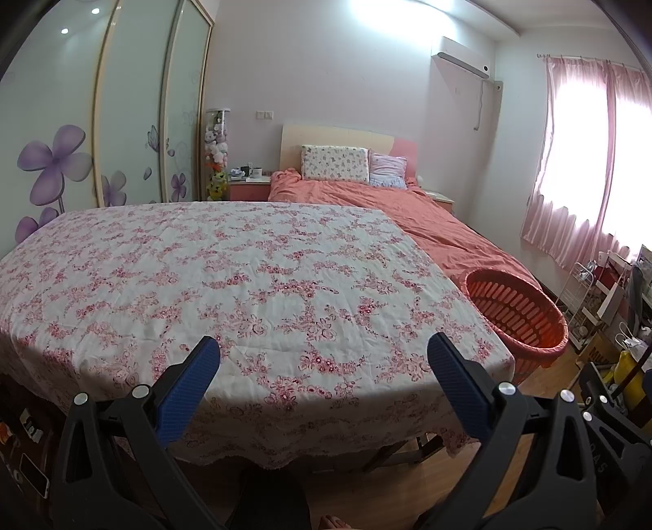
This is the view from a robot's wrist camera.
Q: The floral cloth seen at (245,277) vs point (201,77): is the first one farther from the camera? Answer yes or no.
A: no
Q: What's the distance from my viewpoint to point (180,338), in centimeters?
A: Depth: 24cm.
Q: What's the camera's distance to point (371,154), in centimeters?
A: Looks like 246cm.
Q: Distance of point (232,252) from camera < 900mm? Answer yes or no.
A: yes
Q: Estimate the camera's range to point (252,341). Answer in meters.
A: 0.26m from the camera.
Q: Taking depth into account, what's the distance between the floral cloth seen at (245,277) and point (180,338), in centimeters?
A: Somewhere around 14cm.
